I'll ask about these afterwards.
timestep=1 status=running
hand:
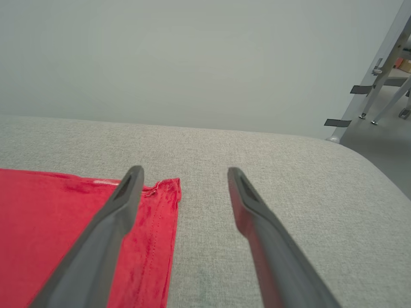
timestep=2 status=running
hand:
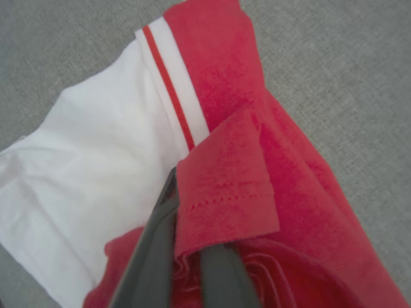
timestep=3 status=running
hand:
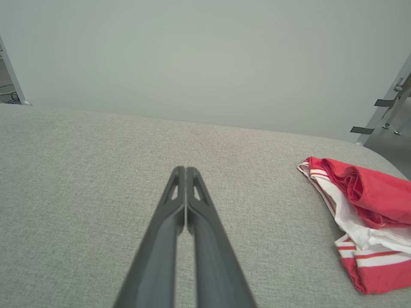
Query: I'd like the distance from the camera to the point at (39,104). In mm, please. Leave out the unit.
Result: 719
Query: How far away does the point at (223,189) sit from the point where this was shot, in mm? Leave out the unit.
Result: 298
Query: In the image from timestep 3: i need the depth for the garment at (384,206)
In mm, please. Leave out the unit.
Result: 254
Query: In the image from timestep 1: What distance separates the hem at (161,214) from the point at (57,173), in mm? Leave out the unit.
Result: 126
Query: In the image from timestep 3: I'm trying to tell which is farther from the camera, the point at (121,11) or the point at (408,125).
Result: point at (408,125)
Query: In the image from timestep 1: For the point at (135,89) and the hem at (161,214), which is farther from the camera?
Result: point at (135,89)
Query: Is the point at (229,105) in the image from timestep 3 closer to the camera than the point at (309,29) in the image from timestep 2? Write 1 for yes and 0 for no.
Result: 0
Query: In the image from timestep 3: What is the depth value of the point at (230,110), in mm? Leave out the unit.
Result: 687
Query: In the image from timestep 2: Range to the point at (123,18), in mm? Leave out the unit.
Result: 126
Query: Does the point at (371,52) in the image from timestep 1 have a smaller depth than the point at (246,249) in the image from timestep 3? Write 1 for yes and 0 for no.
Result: 0
